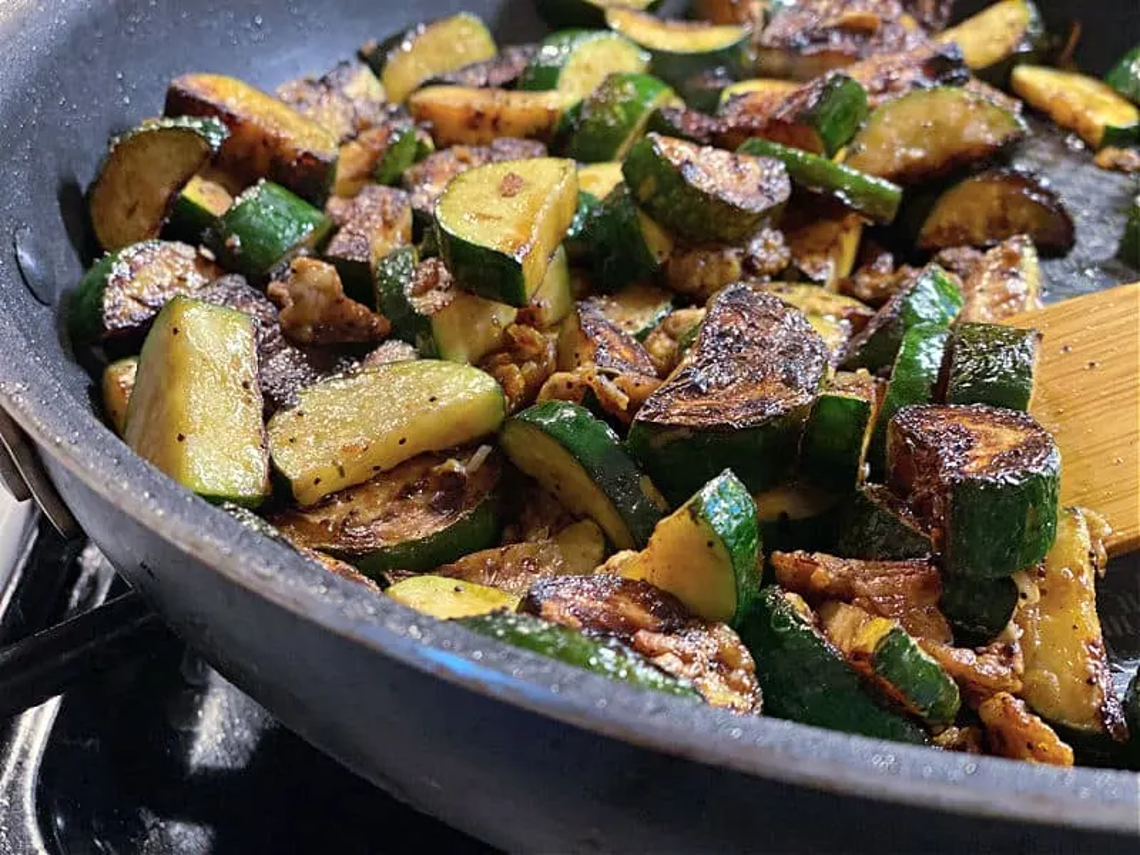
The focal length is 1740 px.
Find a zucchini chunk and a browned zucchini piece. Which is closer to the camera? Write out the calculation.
Zucchini chunk: pixel (576, 651), depth ~ 27.7 cm
Browned zucchini piece: pixel (260, 134), depth ~ 43.8 cm
Compare the depths: 27.7 < 43.8
Closer to the camera: zucchini chunk
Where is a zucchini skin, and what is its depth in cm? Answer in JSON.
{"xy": [814, 676], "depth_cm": 31.0}
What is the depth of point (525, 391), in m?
0.38
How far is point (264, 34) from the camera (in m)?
0.49
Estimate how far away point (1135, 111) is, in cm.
52.2
